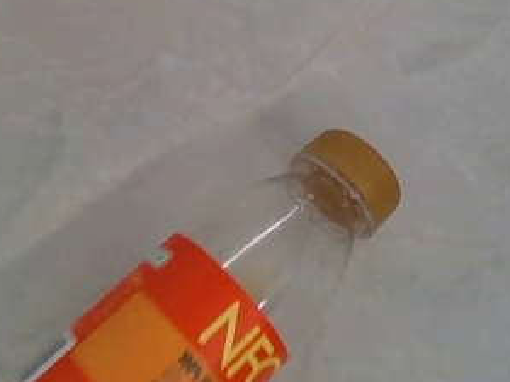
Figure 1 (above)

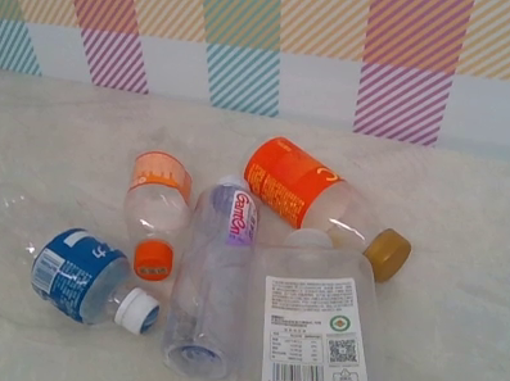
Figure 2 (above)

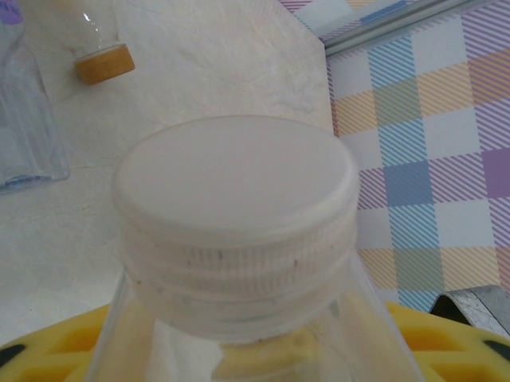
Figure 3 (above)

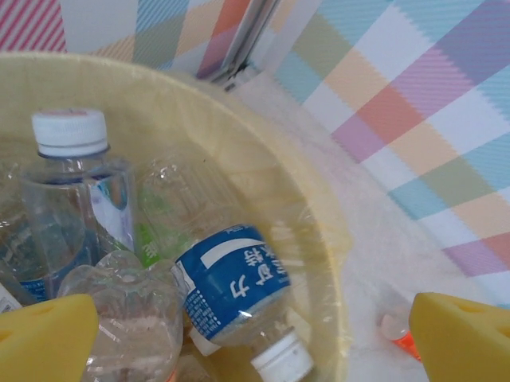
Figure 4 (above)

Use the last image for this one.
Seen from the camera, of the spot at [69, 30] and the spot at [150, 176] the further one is the spot at [69, 30].
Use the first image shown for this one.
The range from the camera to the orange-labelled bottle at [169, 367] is 20.2 centimeters.
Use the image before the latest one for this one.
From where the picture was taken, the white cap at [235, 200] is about 6.2 centimeters away.
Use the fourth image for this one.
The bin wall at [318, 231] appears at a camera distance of 19.1 centimeters.
